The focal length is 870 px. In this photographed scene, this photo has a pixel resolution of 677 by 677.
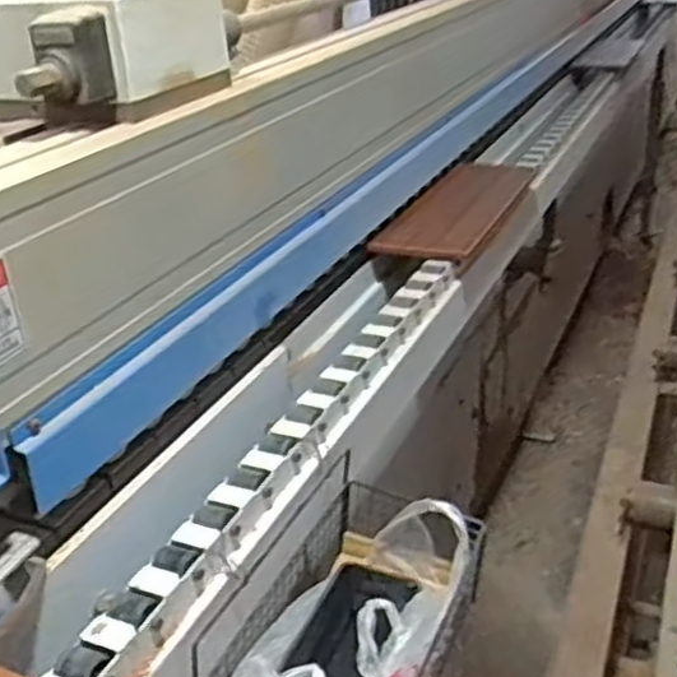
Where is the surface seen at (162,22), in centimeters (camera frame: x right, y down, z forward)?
(-13.7, -24.5, 67.9)

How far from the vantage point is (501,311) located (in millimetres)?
1867

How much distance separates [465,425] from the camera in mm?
1734

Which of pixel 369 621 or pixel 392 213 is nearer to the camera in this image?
pixel 369 621

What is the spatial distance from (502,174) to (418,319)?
18.80 inches

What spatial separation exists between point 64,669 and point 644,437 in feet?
3.221

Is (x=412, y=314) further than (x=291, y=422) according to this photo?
Yes

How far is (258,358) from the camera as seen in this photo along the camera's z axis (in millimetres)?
863

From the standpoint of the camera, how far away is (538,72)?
2.062m

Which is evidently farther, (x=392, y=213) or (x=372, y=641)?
(x=392, y=213)

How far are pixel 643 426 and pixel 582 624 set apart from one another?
478mm

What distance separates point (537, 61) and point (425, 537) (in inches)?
59.90

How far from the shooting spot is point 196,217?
0.812 m

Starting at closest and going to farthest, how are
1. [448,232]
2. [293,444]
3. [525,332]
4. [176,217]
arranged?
[293,444] → [176,217] → [448,232] → [525,332]

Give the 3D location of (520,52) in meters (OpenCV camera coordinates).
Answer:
(0.376, -0.590, 1.833)

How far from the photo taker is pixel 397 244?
3.609 ft

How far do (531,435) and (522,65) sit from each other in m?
1.025

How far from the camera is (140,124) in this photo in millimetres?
685

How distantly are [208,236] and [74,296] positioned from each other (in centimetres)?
14.3

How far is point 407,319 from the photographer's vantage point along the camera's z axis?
0.937 m

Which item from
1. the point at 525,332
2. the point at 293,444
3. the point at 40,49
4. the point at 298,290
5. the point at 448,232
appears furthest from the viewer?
the point at 525,332

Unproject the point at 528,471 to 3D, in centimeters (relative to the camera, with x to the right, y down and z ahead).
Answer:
(52.7, 37.0, 242.2)

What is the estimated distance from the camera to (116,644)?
1.672 feet
